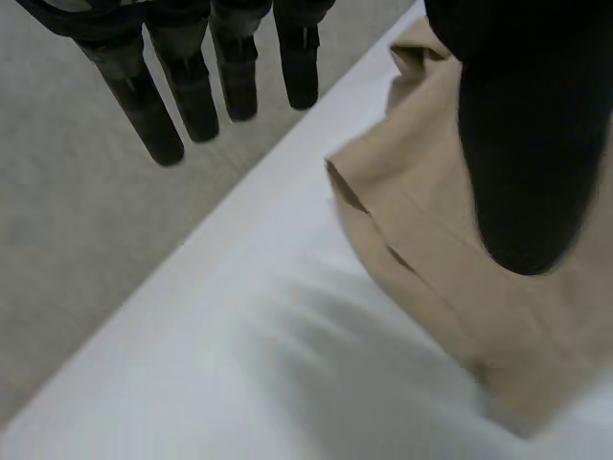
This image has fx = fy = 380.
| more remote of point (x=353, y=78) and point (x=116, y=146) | point (x=353, y=78) |
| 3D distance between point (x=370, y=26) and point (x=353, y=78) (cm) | 16 |
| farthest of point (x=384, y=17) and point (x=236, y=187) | point (x=384, y=17) |
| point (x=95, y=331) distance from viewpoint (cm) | 55 |
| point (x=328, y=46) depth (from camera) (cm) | 70 |
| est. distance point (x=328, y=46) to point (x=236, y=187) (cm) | 33 |
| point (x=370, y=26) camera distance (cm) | 75 |
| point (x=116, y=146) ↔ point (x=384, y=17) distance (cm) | 59 |
